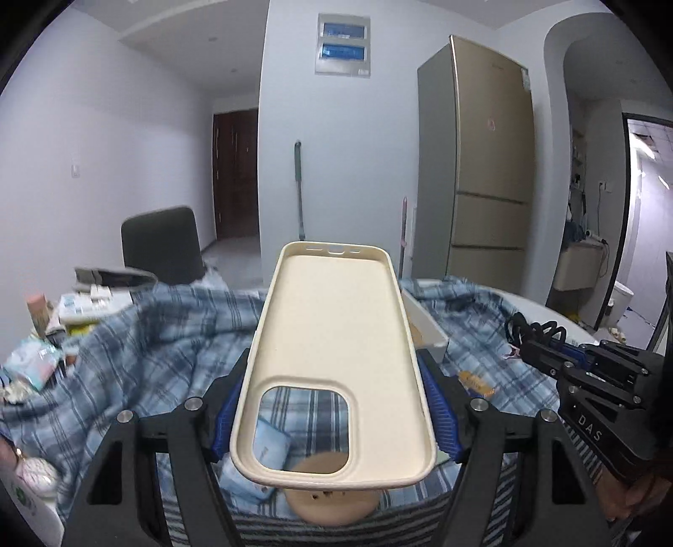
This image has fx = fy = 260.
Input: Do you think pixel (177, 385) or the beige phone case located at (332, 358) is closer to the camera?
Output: Of the beige phone case located at (332, 358) and pixel (177, 385), the one nearer the lens is the beige phone case located at (332, 358).
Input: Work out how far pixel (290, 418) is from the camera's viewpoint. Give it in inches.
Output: In this image, the depth of pixel (290, 418) is roughly 10.3 inches.
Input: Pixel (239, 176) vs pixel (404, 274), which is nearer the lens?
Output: Comparing pixel (239, 176) with pixel (404, 274), the nearer to the camera is pixel (404, 274).
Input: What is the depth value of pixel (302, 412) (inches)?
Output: Relative to the camera, pixel (302, 412) sits at a depth of 10.7 inches.
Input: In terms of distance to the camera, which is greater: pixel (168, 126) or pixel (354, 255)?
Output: When pixel (168, 126) and pixel (354, 255) are compared by camera distance, the farther is pixel (168, 126).
